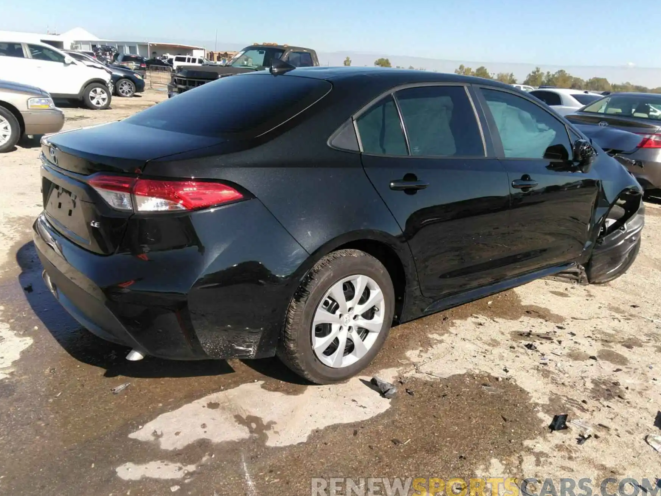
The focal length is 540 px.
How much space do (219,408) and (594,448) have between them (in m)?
1.89

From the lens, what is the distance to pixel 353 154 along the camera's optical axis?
2.83 meters

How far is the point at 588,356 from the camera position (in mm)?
3589

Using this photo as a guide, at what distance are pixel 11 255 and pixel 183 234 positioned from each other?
291 cm

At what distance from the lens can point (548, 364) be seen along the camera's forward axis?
343 centimetres

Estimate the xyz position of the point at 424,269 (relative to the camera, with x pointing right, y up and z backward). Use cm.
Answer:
(56, -13, -318)

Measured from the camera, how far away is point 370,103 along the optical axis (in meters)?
2.97

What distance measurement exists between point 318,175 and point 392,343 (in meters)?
1.41

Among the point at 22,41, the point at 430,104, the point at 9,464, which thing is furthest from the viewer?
the point at 22,41

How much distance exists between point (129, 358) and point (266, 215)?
1.01m

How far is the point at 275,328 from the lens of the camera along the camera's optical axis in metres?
2.65

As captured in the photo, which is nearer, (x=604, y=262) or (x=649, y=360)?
(x=649, y=360)

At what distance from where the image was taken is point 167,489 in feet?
7.23

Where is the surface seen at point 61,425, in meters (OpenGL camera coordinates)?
(-1.29, -0.85, -2.54)

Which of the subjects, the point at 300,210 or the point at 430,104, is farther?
the point at 430,104

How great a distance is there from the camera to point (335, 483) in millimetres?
2321

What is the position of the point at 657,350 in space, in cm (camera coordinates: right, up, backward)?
(226, -71, -374)

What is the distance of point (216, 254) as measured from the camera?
238cm

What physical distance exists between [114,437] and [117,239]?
3.05 feet

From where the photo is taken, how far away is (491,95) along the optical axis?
364cm

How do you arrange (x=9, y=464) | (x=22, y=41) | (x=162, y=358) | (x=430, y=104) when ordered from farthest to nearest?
(x=22, y=41), (x=430, y=104), (x=162, y=358), (x=9, y=464)

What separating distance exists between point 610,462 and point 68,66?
15438 mm
